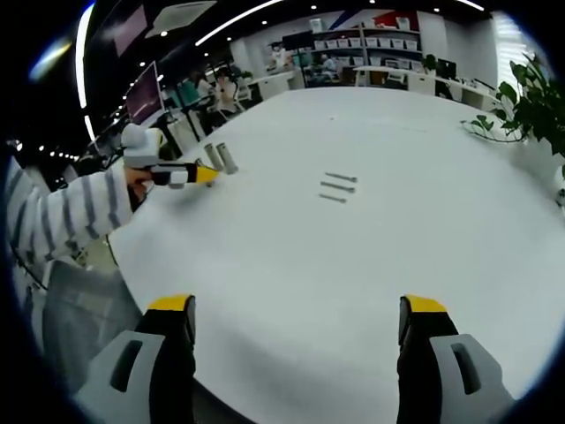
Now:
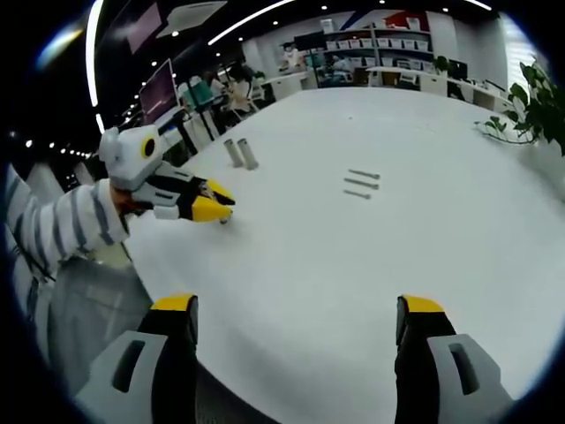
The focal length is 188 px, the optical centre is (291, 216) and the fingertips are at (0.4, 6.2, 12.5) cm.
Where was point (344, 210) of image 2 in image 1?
[319, 215]
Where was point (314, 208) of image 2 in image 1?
[290, 212]
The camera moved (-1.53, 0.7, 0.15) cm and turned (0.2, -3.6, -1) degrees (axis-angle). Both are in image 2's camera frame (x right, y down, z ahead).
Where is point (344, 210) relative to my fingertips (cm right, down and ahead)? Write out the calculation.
In image 1: (319, 215)
Lens distortion: small
Without the rotation = (319, 215) rotated by (-0.2, 3.6, 1) degrees = (331, 216)
Shift in x = 331 - 344 = -13 px
Pixels from centre = 331 - 291 = 40 px
Depth = (focal length · move right - pixels from centre · move ahead) / shift = (188 · (-1.53) - 40 · 0.15) / (-13) = (-287.64 - 6) / (-13) = -293.64 / (-13) = 22.6 cm
Right of the camera ≈ 6.7 cm
Down from the camera ≈ -0.7 cm
Offset = (right, down, depth) - fingertips = (6.7, -0.7, 22.6) - (0.4, 6.2, 12.5) = (6.3, -6.9, 10.1) cm
Would closing now pinch that exact spot? no
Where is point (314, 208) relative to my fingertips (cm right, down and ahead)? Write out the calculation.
In image 1: (290, 212)
Lens distortion: small
Without the rotation = (290, 212) rotated by (-0.2, 3.6, 1) degrees = (302, 213)
Shift in x = 302 - 314 = -12 px
Pixels from centre = 302 - 291 = 11 px
Depth = (focal length · move right - pixels from centre · move ahead) / shift = (188 · (-1.53) - 11 · 0.15) / (-12) = (-287.64 - 1.65) / (-12) = -289.29 / (-12) = 24.1 cm
Right of the camera = (x - centre x) · depth / focal length = (314 - 291) · 24.1 / 188 = 2.9 cm
Down from the camera = (y - centre y) · depth / focal length = (208 - 216) · 24.1 / 188 = -1.0 cm
Offset = (right, down, depth) - fingertips = (2.9, -1.0, 24.1) - (0.4, 6.2, 12.5) = (2.5, -7.2, 11.6) cm
Would closing now pinch that exact spot? no
